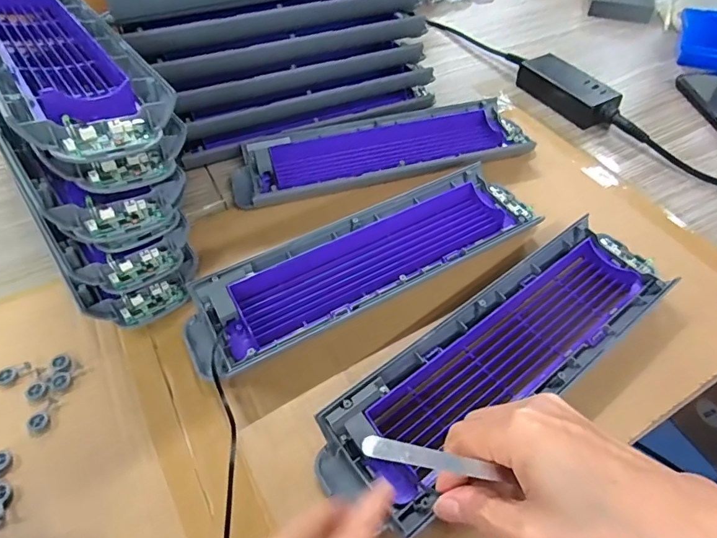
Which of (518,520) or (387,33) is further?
(387,33)

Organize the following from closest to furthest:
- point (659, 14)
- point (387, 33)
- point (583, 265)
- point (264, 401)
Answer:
1. point (264, 401)
2. point (583, 265)
3. point (387, 33)
4. point (659, 14)

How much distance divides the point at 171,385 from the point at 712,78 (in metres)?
0.730

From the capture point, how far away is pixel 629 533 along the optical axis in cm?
18.0

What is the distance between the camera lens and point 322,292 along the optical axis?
0.369 metres

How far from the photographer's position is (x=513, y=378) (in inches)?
12.37

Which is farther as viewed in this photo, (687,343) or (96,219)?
(687,343)

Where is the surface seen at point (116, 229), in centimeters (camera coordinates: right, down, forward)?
(-15.1, -2.5, 30.8)

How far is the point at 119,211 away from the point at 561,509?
0.299 m

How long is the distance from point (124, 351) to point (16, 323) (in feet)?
0.279

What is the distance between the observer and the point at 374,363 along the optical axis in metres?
0.339

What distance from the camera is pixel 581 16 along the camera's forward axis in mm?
731

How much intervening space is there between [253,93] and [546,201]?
0.297 m

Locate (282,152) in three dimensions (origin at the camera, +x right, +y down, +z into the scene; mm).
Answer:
(-71, -110, 453)

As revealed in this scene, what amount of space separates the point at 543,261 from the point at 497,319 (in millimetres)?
66

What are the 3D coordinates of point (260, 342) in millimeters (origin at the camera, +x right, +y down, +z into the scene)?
(-67, 51, 338)

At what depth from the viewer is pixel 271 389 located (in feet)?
1.082

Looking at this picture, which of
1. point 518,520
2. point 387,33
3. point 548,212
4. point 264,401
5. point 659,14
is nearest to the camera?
point 518,520

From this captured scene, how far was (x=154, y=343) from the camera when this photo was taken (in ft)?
1.169

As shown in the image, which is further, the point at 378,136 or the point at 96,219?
the point at 378,136

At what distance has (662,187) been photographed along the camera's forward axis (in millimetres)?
463

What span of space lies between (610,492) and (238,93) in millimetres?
425

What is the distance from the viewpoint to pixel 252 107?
18.58 inches
